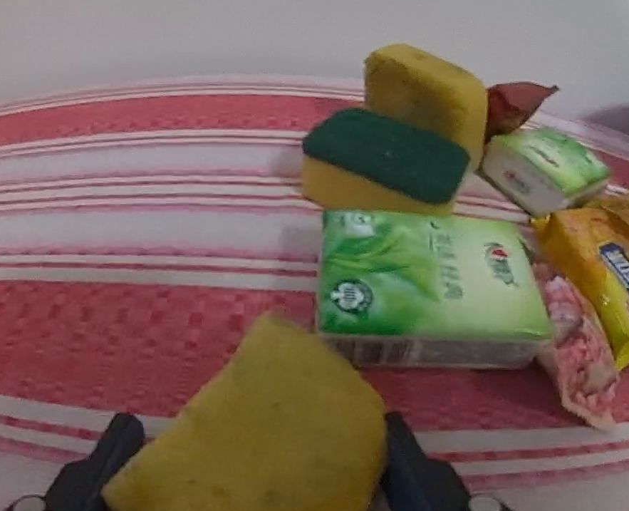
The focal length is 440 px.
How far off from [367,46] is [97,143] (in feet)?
0.671

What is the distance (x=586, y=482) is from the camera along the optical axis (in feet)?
0.362

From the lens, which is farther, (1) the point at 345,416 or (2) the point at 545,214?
(2) the point at 545,214

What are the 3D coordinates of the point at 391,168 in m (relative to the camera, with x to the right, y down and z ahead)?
(0.032, -0.035, 0.173)

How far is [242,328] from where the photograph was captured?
0.465 feet

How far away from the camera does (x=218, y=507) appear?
0.075m

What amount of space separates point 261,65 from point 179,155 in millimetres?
136

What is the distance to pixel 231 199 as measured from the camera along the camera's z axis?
0.625 ft

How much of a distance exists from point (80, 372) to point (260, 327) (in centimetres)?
6.5

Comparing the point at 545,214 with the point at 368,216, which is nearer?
the point at 368,216

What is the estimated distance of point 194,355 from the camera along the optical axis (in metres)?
0.132

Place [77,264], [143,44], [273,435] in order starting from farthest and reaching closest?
[143,44] > [77,264] > [273,435]

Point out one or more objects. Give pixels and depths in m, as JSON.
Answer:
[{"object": "pink packet", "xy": [579, 351], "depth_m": 0.115}, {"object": "green-topped sponge", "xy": [383, 165], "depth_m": 0.174}, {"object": "yellow sponge", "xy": [255, 479], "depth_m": 0.081}]

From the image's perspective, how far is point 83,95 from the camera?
273 mm

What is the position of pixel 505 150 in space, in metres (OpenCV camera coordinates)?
(0.099, -0.056, 0.206)

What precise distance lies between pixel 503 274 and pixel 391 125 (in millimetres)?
97

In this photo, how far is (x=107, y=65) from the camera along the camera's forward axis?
0.956ft

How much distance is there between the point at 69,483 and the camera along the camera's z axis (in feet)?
0.234
